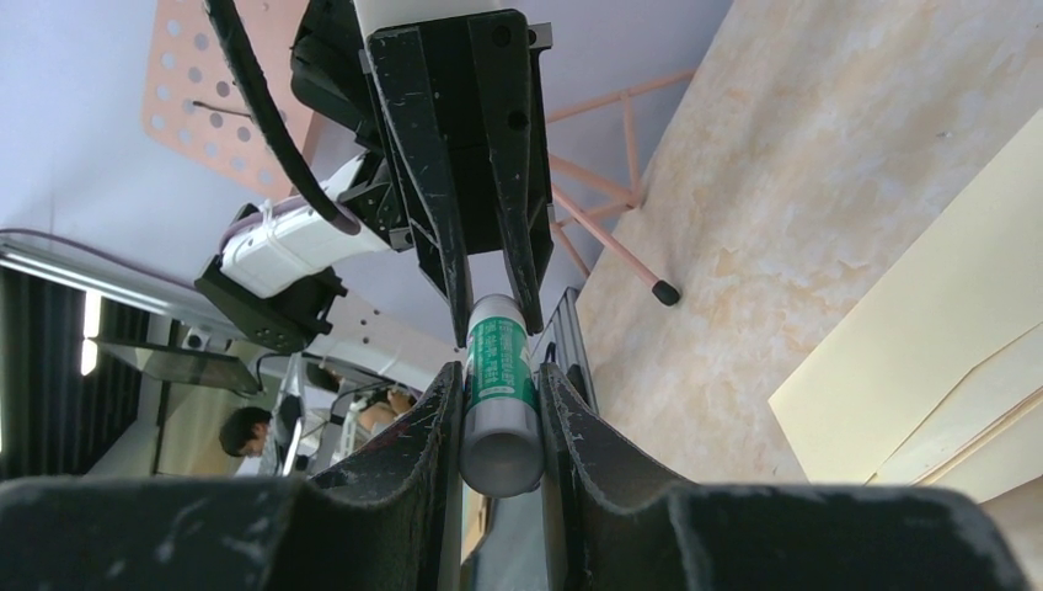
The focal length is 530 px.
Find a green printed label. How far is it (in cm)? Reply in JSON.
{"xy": [497, 341], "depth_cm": 15.1}
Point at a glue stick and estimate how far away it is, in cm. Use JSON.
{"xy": [501, 450], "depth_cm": 11.3}
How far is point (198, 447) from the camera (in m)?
4.239
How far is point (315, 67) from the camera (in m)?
0.279
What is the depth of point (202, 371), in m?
0.943
